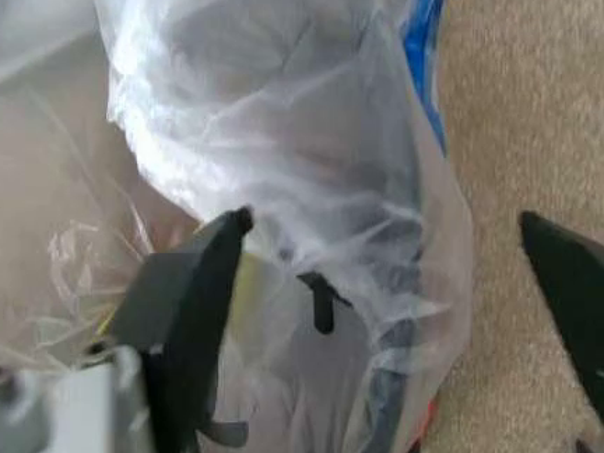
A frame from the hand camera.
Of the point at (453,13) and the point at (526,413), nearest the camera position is the point at (526,413).
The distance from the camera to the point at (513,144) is 35.5 centimetres.
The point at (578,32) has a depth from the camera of 35.1 centimetres.
